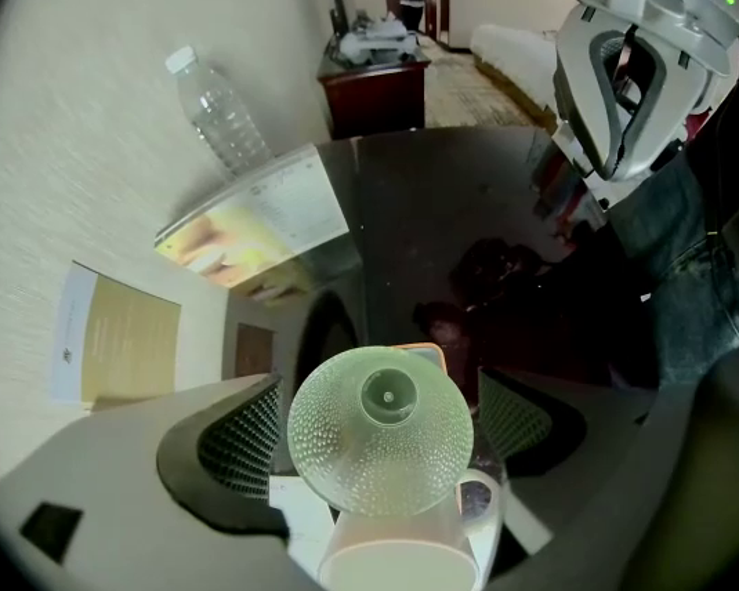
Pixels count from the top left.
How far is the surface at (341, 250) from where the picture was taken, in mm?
About 234 mm
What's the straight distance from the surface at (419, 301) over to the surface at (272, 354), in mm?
About 164 mm
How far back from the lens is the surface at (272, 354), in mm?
About 214 mm
